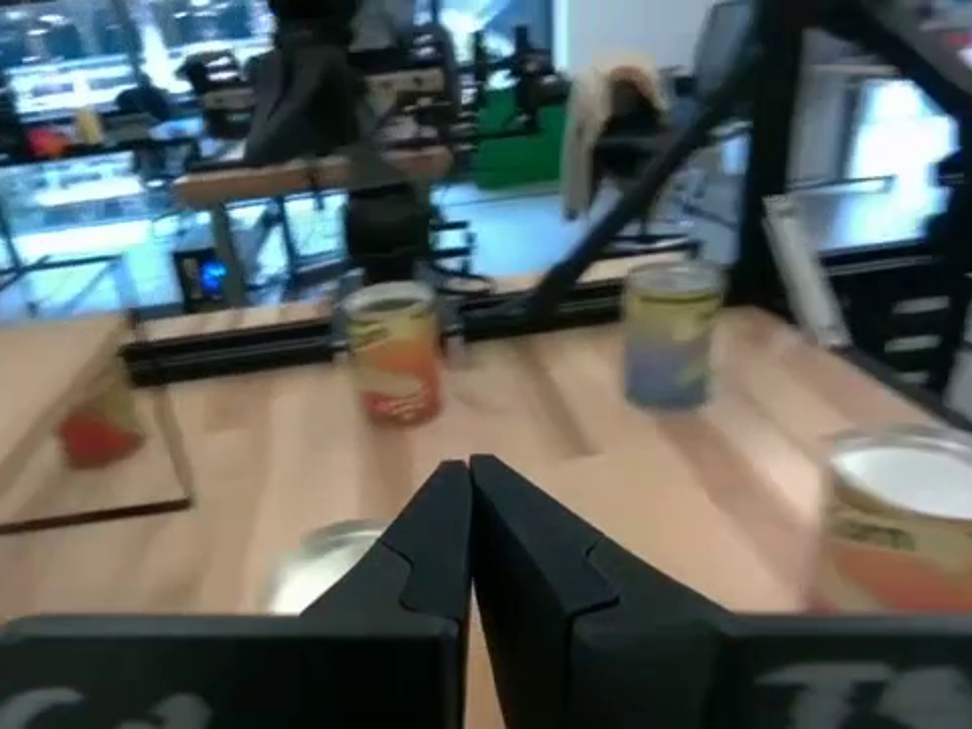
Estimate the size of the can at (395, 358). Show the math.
Actual span ≈ 10.9 cm
Opposite edges: (386, 285), (404, 423)
Span in the image = sqrt((404 - 386)^2 + (423 - 285)^2) = 139 px
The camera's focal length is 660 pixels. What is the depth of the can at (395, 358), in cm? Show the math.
Depth = focal length * actual span / span in the image = 660 * 10.9 / 139 = 51.8 cm
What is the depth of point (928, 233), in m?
0.687
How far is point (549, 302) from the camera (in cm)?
64.9
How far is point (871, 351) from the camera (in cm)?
67.4
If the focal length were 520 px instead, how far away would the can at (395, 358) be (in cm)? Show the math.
Depth = focal length * actual span / span in the image = 520 * 10.9 / 139 = 40.8 cm
